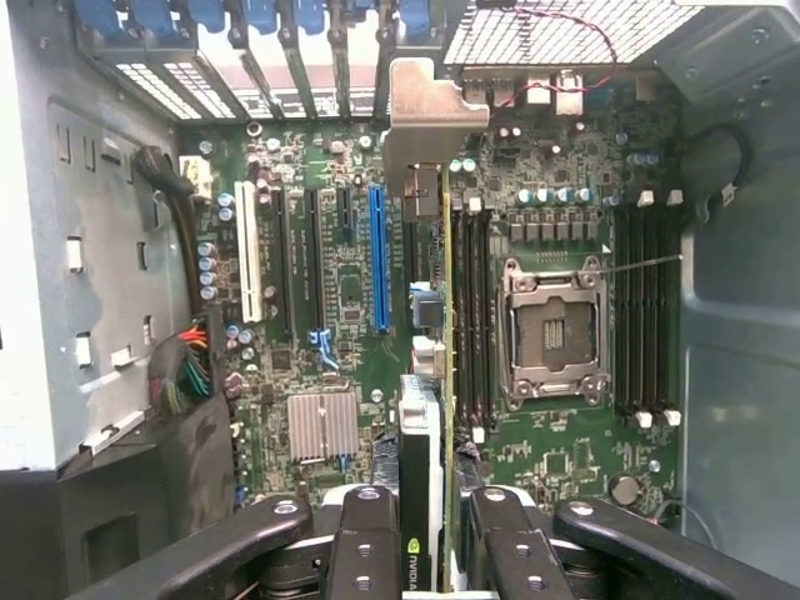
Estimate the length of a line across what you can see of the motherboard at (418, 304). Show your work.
True size ≈ 30.3 cm
Endpoints: (223, 311), (675, 297)
Size in pixels = √((675 − 223)² + (311 − 297)²) = 452 px
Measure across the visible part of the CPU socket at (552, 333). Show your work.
True size ≈ 8.4 cm
Endpoints: (551, 273), (554, 396)
Size in pixels = √((554 − 551)² + (396 − 273)²) = 123 px
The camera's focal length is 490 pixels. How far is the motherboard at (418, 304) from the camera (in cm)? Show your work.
Depth = focal length × true size ÷ size in pixels = 490 × 30.3 ÷ 452 = 32.8 cm
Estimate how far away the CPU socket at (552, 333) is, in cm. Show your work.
Depth = focal length × true size ÷ size in pixels = 490 × 8.4 ÷ 123 = 33.5 cm
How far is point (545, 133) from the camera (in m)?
0.322
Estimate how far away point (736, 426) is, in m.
0.293
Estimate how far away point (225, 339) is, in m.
0.311
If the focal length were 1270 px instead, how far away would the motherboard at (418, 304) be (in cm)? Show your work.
Depth = focal length × true size ÷ size in pixels = 1270 × 30.3 ÷ 452 = 85.1 cm
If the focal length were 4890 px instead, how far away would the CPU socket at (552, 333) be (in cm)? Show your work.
Depth = focal length × true size ÷ size in pixels = 4890 × 8.4 ÷ 123 = 334.0 cm
